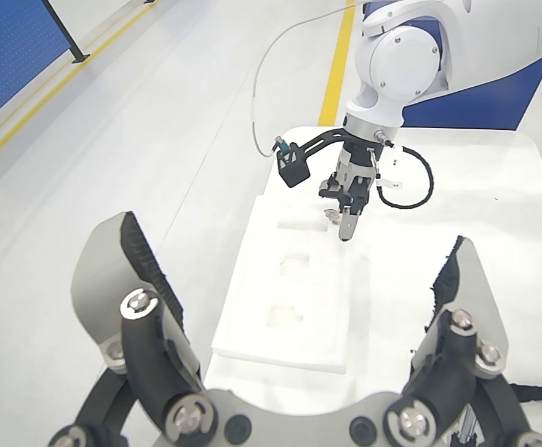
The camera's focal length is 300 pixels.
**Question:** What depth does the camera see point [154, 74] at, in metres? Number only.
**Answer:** 2.47

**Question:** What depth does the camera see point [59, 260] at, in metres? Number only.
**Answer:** 1.50

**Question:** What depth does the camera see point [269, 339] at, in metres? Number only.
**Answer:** 0.44

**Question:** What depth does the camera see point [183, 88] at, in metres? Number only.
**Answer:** 2.24

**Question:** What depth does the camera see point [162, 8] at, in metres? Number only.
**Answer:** 3.46

